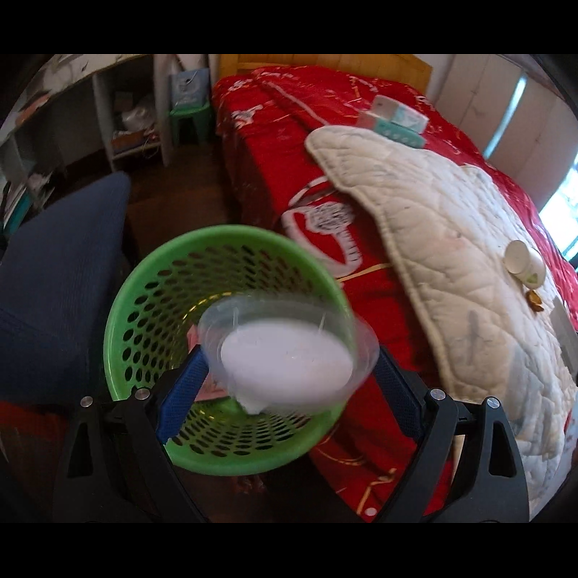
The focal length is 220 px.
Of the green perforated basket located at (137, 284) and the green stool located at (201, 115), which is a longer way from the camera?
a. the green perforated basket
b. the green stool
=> b
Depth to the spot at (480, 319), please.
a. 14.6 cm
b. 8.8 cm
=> a
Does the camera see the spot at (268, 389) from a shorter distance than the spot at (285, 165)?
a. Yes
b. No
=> a
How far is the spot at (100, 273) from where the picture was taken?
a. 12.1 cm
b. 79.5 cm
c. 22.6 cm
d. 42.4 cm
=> c
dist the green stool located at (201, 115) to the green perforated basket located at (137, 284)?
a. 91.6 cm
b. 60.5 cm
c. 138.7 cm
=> c
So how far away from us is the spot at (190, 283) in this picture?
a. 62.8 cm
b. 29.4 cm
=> b
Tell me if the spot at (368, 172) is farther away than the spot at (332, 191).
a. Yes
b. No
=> b
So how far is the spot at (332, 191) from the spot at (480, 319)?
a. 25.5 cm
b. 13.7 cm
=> a
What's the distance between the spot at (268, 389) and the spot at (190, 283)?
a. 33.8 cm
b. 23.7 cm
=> b
